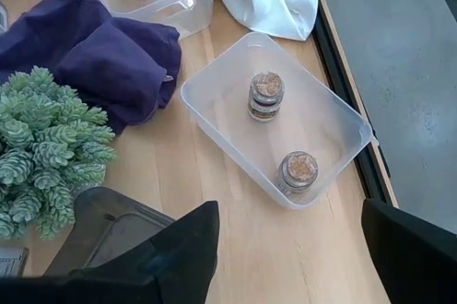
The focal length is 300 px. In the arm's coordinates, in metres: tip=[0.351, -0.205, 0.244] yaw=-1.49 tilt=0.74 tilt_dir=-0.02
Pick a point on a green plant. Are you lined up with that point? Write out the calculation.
Green plant: at (37, 136)
Going straight down, the gripper lands at: (248, 263)
Error right in the image ~ -0.181 m
Error up in the image ~ 0.089 m
Image right, in the arm's axes = (cos(yaw), sin(yaw)) = (cos(-1.49), sin(-1.49)) = (0.081, -0.997)
Image up, in the arm's axes = (-sin(yaw), cos(yaw)) = (0.997, 0.081)
Move = error right * image right + error up * image up = -0.181 * (0.081, -0.997) + 0.089 * (0.997, 0.081) = (0.074, 0.188) m
New position = tip + move = (0.351, -0.205) + (0.074, 0.188) = (0.425, -0.017) m
Distance to move = sqrt(0.074**2 + 0.188**2) = 0.202 m
Lined up (within 0.02 m)? 0.202 >= 0.02, so no
